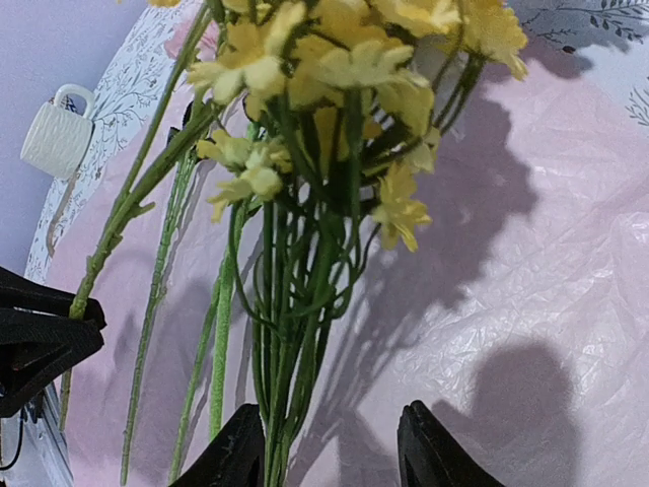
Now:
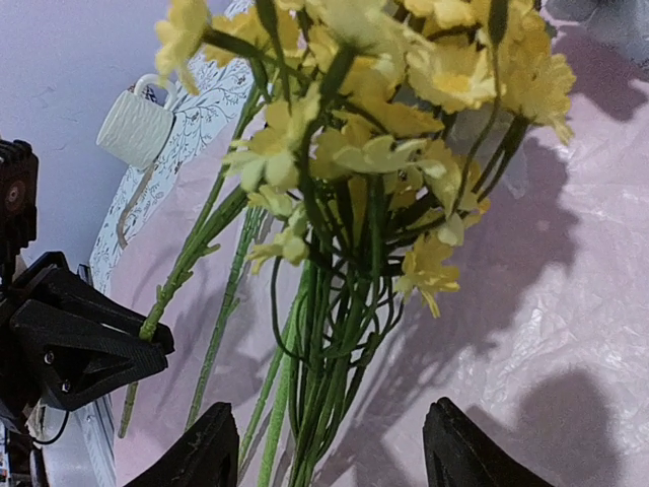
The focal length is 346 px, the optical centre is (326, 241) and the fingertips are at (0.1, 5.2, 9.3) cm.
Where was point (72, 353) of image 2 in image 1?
[4, 352]
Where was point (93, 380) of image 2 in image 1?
[28, 376]
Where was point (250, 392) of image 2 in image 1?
[183, 377]
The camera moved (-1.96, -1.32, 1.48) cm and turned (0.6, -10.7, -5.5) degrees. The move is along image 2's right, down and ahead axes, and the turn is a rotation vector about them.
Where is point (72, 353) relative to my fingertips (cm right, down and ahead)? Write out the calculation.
Match in image 1: (4, 352)
Lens distortion: too large to triangulate
Depth by eye ≈ 14.0 cm
Right of the camera ≈ -13.2 cm
Down from the camera ≈ 5.8 cm
Offset = (right, down, depth) - fingertips = (-13.2, 5.8, 14.0) - (0.1, 5.2, 9.3) = (-13.3, 0.6, 4.7) cm
Between the fingers? no
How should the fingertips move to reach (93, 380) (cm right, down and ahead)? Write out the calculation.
Match in image 1: (28, 376)
Lens distortion: significant, but it mostly cancels in the depth
With the camera's turn undone = (28, 376) rotated by (-0.6, 10.7, 5.5) degrees = (115, 340)
Disparity in y = 340 - 380 = -40 px
Pixels from centre = 340 - 241 = 99 px
Depth = (focal length * move down - pixels from centre * move ahead) / disparity = (346 * (-1.32) - 99 * 1.48) / (-40) = (-456.72 - 146.52) / (-40) = -603.24 / (-40) = 15.1 cm
Right of the camera ≈ -12.9 cm
Down from the camera ≈ 7.7 cm
Offset = (right, down, depth) - fingertips = (-12.9, 7.7, 15.1) - (0.1, 5.2, 9.3) = (-13.0, 2.5, 5.8) cm
Between the fingers? no
